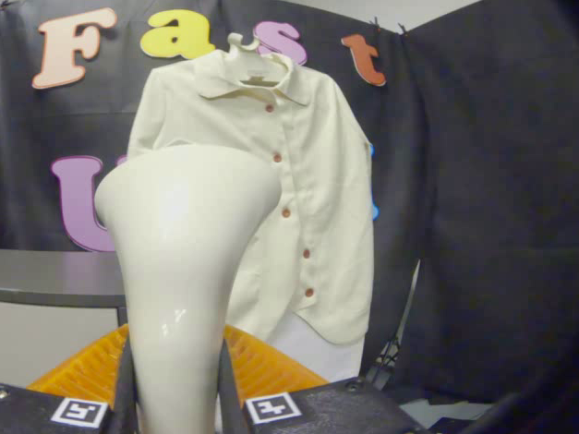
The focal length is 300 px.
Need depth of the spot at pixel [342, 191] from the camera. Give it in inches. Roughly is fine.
20 in or so.
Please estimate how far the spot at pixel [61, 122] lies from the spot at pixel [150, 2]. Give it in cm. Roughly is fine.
Around 59 cm.
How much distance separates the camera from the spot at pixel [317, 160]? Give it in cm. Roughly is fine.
That's 51 cm.
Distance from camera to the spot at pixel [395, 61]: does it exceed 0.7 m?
Yep.
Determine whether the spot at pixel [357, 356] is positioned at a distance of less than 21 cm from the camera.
Nope.
